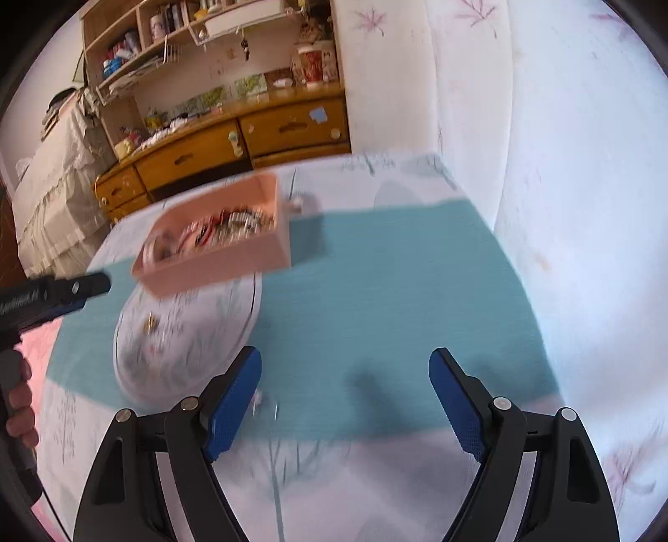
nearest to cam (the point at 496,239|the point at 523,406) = the point at 523,406
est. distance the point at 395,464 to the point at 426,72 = 476 mm
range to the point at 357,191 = 296 mm
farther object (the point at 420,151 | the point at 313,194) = the point at 420,151
